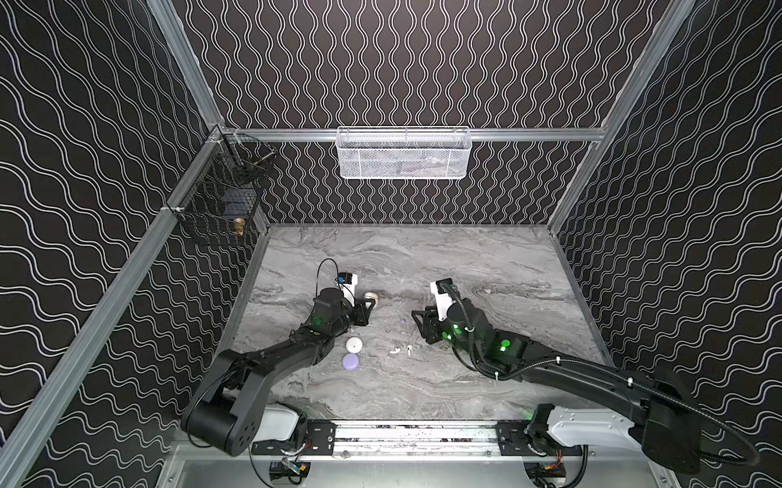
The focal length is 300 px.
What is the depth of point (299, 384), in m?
0.851
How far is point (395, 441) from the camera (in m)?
0.770
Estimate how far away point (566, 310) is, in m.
0.992
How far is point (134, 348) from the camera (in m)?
0.640
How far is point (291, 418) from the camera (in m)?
0.632
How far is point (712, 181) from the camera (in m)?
0.624
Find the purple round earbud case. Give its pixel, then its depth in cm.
(351, 360), 87.4 cm
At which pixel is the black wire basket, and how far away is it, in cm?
(218, 198), 95.2 cm
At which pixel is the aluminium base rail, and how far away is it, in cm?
(351, 440), 77.3 cm
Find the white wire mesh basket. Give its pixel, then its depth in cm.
(428, 156), 96.7 cm
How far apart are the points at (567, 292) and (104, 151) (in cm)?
126.2
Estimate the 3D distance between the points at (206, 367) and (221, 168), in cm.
63.0
